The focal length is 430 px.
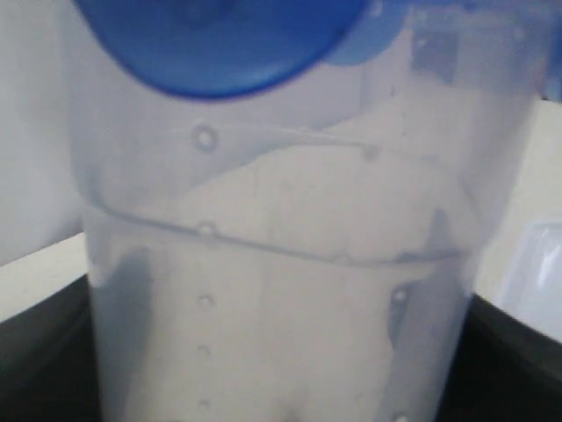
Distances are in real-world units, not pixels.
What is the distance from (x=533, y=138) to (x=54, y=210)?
24.09 inches

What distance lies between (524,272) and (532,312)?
4.6 centimetres

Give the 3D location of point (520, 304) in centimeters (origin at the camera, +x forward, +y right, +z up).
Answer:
(30.9, 17.0, -8.0)

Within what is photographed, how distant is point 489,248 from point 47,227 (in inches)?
15.50

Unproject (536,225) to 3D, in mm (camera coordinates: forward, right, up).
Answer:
(404, 237, -32)

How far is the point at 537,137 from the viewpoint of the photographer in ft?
2.033

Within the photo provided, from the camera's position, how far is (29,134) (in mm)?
365

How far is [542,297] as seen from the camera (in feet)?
1.033

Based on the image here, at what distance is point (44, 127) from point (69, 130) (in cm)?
2.1

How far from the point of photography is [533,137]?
2.034 ft

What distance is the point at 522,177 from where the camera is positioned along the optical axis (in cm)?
49.8

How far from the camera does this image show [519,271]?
342 millimetres

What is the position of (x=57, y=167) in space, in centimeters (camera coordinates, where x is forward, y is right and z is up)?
(39.1, -19.9, 2.1)

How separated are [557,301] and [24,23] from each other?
1.469 ft

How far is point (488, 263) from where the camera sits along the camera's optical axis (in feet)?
1.160

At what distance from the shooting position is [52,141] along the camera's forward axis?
1.250 ft

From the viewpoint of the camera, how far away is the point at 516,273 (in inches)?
13.40
